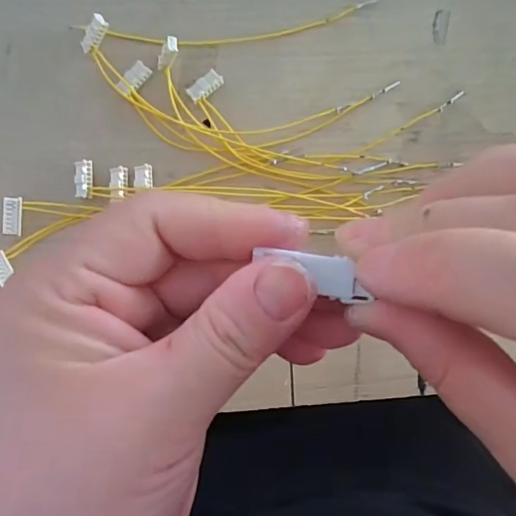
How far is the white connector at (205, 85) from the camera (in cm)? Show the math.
Endpoints: (191, 100), (221, 75)
Actual size ≈ 2.1 cm
Size in pixels = √((221 − 191)² + (100 − 75)²) = 39 px
Focal length ≈ 480 px
Depth = focal length × actual size / size in pixels = 480 × 2.1 / 39 = 25.8 cm
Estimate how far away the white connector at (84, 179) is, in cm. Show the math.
Endpoints: (83, 159), (83, 199)
Actual size ≈ 2.1 cm
Size in pixels = 199 − 159 = 40 px
Depth = focal length × actual size / size in pixels = 480 × 2.1 / 40 = 25.2 cm
